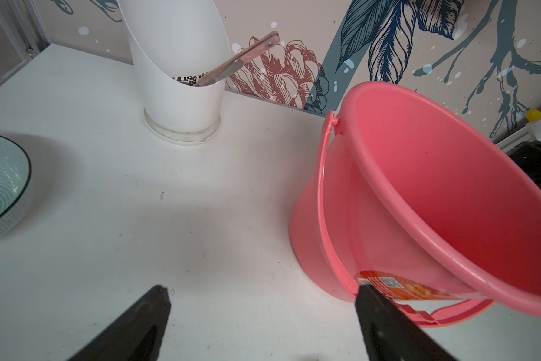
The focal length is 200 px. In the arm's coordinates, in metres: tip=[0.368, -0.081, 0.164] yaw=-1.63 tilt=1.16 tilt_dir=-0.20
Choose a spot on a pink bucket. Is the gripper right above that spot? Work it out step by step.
Pink bucket: at (425, 227)
Where the gripper would land: (218, 324)
Gap right in the picture ≈ 0.087 m
Gap up in the picture ≈ 0.030 m
Picture right, in the arm's axes = (cos(yaw), sin(yaw)) = (cos(-1.63), sin(-1.63)) = (-0.059, -0.998)
Picture up, in the arm's axes = (-sin(yaw), cos(yaw)) = (0.998, -0.059)
Move = gap right * picture right + gap up * picture up = 0.087 * (-0.059, -0.998) + 0.030 * (0.998, -0.059) = (0.025, -0.089) m
New position = tip + move = (0.368, -0.081) + (0.025, -0.089) = (0.393, -0.170) m
Length of the move = sqrt(0.025^2 + (-0.089)^2) = 0.092 m
Lined up (within 0.02 m)? 0.092 >= 0.02, so no
